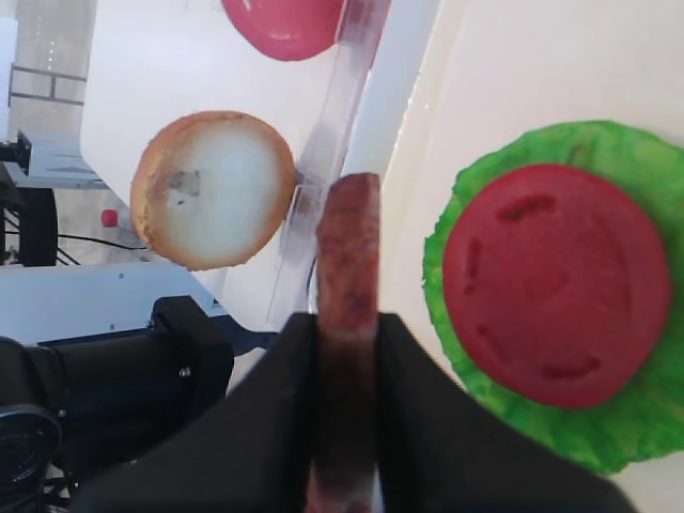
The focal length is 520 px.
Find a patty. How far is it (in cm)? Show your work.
Location: (348, 241)
Edges: (320, 342), (375, 344)
Size in pixels = sqrt((375 - 320)^2 + (344 - 342)^2) = 55 px
Physical size: about 1.1 cm
Depth = focal length * physical size / size in pixels = 520 * 1.1 / 55 = 10.4 cm
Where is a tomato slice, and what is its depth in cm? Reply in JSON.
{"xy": [550, 283], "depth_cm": 18.3}
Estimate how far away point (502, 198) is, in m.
0.20
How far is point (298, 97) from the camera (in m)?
0.34
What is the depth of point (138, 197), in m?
0.27
